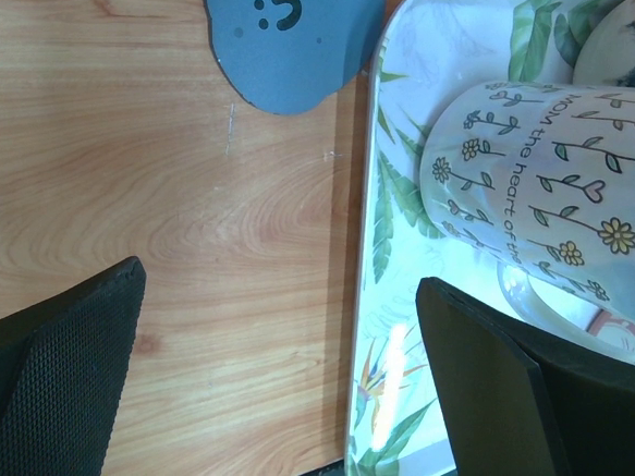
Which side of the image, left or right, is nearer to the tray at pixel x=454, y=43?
right
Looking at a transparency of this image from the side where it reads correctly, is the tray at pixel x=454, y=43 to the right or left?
right
